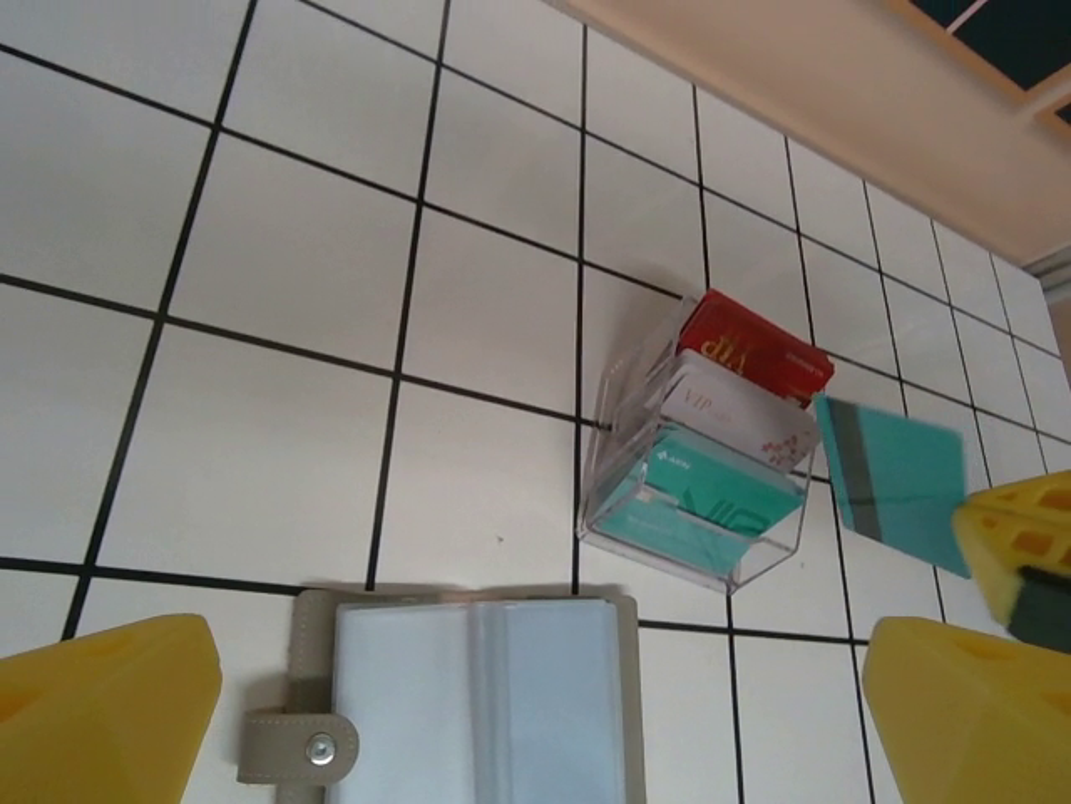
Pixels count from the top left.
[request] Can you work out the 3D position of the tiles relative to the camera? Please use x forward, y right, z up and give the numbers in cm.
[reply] (26.5, -11.3, -2.0)
